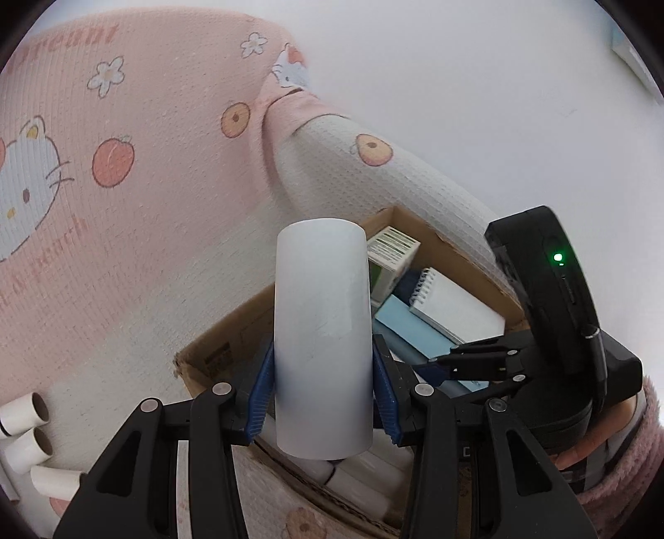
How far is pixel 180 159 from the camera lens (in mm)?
310

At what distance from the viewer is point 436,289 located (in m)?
0.289

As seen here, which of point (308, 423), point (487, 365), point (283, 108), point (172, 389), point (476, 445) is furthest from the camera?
point (283, 108)

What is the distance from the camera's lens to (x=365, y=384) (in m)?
0.098

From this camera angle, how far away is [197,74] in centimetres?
26.1

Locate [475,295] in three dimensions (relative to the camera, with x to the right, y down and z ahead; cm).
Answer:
(20.0, 2.8, 31.1)

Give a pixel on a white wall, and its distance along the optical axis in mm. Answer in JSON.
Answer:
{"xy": [477, 83], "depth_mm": 262}

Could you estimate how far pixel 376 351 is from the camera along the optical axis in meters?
0.106

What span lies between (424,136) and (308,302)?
390mm

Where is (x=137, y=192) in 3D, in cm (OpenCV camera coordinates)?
(-27.1, -11.6, 27.0)

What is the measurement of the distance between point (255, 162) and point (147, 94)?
222 millimetres

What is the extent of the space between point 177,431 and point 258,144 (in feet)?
1.358

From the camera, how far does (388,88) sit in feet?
1.135

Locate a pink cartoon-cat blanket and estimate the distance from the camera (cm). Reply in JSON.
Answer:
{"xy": [125, 174], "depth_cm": 24.5}

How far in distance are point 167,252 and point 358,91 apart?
42.5cm

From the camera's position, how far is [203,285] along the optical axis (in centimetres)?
36.1

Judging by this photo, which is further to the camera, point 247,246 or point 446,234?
point 247,246

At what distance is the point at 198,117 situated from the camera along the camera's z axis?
0.989 feet

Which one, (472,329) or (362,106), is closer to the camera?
(472,329)
